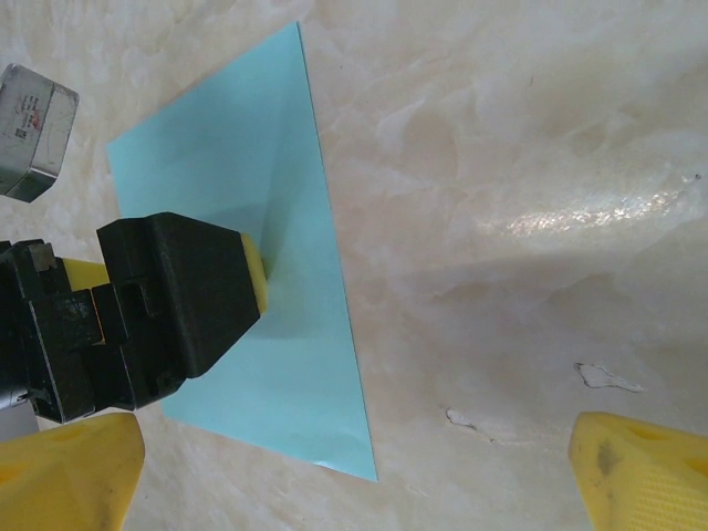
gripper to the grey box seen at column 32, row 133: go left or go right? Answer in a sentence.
With the gripper as reference, the grey box seen at column 32, row 133 sits to the left.

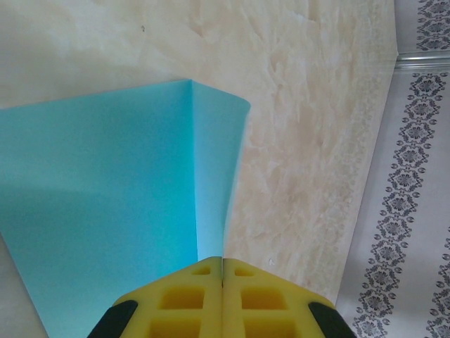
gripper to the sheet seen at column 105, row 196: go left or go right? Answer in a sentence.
With the gripper as reference, the sheet seen at column 105, row 196 sits to the left.

